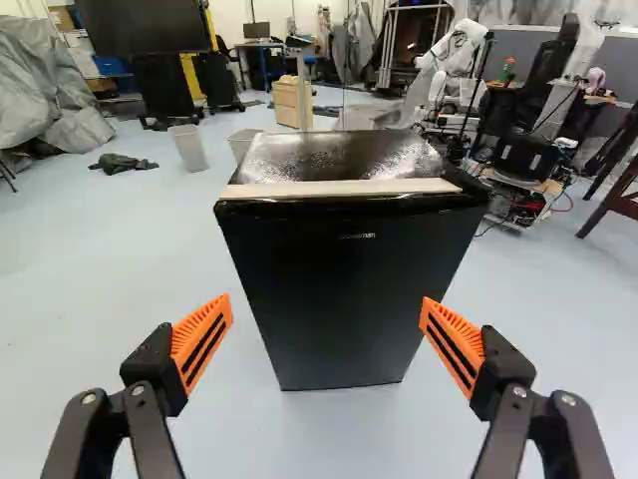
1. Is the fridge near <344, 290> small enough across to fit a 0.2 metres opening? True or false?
false
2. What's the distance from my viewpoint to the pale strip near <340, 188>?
Roughly 44.1 centimetres.
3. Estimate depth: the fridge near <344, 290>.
I'd estimate 54.3 centimetres.
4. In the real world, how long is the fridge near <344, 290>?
Around 88.9 centimetres, longest side.
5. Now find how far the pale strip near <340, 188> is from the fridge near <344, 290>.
roughly 23.2 centimetres
